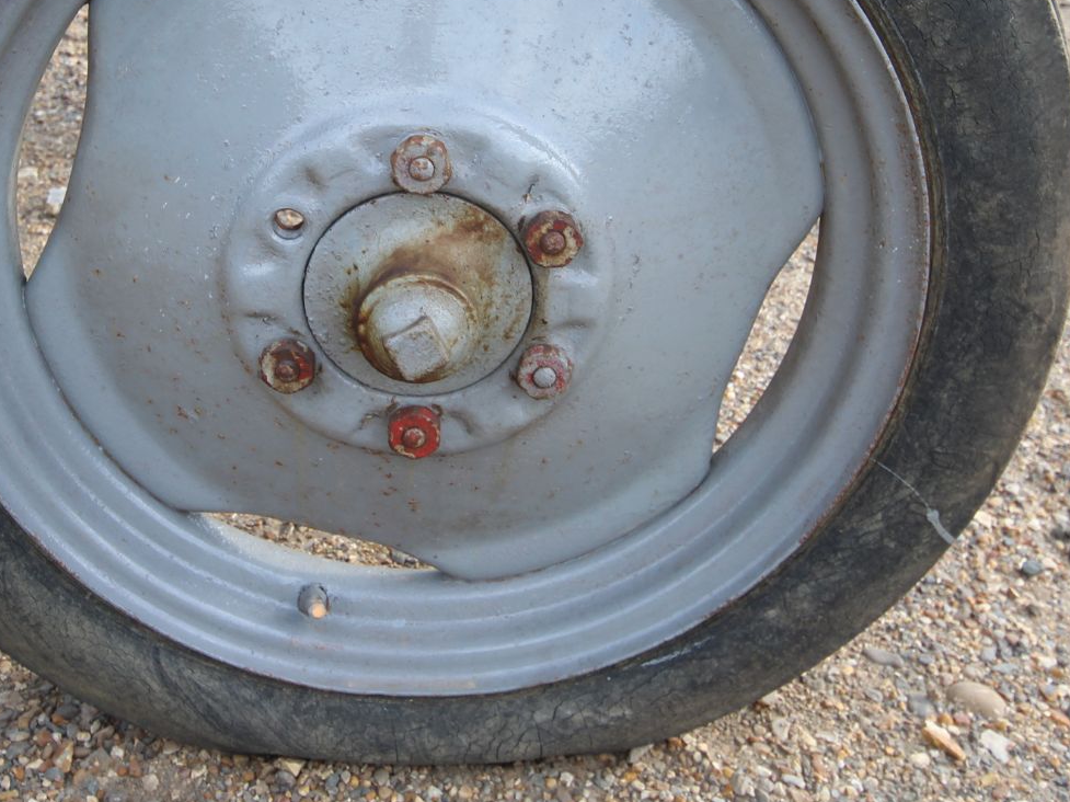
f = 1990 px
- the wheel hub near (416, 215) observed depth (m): 1.029
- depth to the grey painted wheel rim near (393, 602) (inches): 44.1
